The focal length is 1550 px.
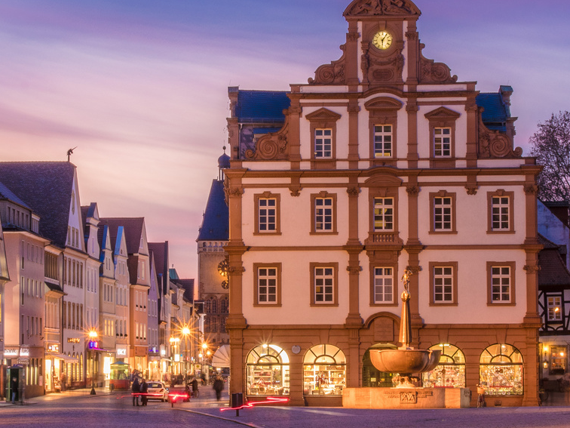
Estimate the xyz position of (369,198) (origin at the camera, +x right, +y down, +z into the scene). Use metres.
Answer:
(3.93, -0.74, 72.35)

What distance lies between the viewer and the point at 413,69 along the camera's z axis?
236 ft

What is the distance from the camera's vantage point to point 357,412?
50459 mm

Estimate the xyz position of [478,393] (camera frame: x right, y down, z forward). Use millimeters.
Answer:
(8732, 8103, 70128)

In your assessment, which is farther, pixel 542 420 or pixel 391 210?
pixel 391 210

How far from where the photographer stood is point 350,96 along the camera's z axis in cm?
7228

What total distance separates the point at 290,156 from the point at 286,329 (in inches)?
318

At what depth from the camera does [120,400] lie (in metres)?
79.8

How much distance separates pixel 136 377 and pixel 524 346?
18.1 meters

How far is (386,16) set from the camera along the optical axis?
2845 inches

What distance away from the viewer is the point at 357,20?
7224cm

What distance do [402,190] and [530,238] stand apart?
6.41m

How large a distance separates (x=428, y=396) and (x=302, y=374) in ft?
54.7

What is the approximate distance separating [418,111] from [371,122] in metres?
2.30

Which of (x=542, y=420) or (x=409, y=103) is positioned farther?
(x=409, y=103)

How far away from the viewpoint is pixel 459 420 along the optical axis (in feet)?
130

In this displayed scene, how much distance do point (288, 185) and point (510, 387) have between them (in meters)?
13.9

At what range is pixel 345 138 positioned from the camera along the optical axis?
2851 inches

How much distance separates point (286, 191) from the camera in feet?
237

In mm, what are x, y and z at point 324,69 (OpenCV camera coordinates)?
(1856, -6793, 72484)

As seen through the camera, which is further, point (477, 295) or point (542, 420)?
point (477, 295)
